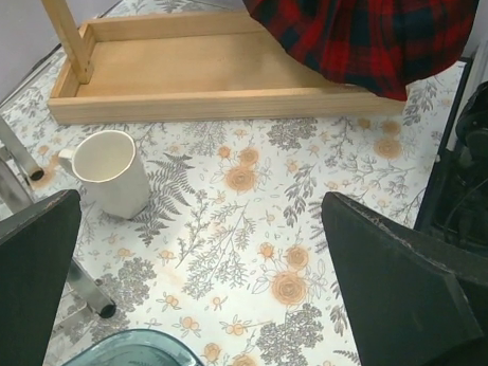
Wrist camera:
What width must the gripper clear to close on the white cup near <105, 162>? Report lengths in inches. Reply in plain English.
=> Measured across, the white cup near <105, 162> comes to 3.2 in.
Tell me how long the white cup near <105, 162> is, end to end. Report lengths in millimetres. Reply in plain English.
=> The longest visible dimension of the white cup near <105, 162> is 121 mm.
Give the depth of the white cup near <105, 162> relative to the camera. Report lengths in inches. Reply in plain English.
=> Looking through the camera, the white cup near <105, 162> is about 21.6 in away.
